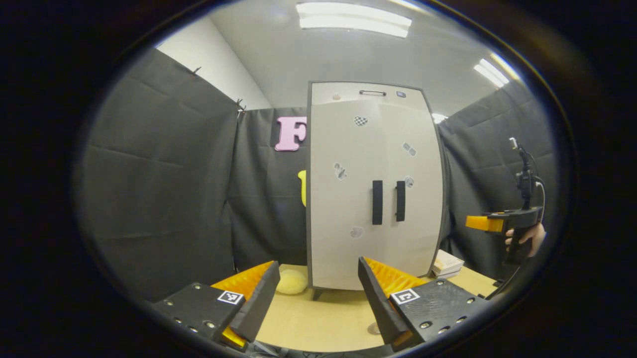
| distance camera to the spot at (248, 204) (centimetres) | 100.9 |
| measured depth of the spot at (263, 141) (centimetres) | 110.6 |
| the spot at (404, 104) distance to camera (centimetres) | 53.6 |
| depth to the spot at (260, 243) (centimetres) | 98.6 |
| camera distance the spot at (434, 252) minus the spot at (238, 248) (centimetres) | -49.3 |
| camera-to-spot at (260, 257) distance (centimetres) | 96.5 |
